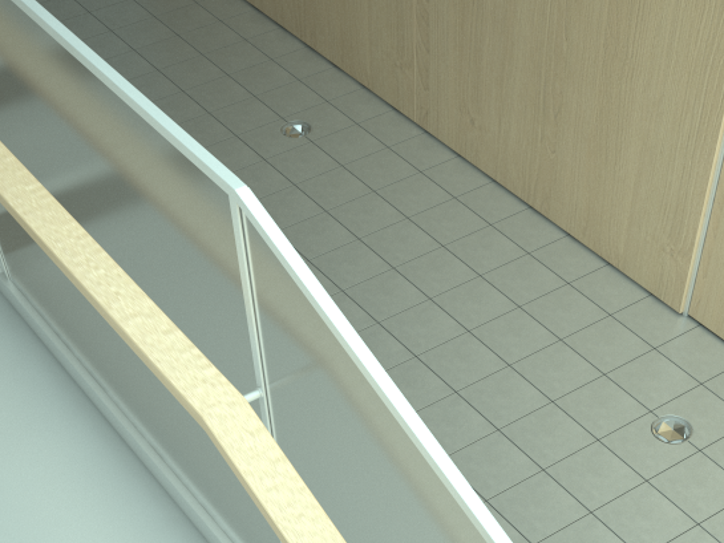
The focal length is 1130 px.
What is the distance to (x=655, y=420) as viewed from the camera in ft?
17.3

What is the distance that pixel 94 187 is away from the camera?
2.38m

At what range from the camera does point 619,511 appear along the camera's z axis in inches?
189

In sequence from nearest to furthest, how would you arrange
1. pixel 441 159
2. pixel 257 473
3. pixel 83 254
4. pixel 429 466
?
pixel 429 466 < pixel 257 473 < pixel 83 254 < pixel 441 159

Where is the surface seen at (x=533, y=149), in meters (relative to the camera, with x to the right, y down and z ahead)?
(0.91, -0.60, 6.52)

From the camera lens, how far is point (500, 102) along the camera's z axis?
6649 mm

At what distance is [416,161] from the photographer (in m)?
7.12

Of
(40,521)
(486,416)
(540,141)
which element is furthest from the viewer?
(540,141)

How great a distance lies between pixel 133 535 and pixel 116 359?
41 cm

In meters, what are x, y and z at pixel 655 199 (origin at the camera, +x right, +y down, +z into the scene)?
(1.40, -0.32, 5.81)

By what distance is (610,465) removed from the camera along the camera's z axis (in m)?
5.04

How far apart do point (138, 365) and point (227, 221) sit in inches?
34.0

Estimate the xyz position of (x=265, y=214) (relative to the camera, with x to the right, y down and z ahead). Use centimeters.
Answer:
(-14, -7, 177)

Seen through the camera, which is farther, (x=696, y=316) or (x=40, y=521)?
(x=696, y=316)

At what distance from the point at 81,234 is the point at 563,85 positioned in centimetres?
426

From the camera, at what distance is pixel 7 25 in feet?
8.05

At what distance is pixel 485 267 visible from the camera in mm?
6268

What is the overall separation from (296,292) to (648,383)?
4.04 meters

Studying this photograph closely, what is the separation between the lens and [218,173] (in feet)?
5.99

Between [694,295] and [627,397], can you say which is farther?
[694,295]

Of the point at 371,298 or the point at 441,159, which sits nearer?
the point at 371,298

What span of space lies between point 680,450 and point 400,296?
1.71 metres

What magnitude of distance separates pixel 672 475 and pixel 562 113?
2.06 m
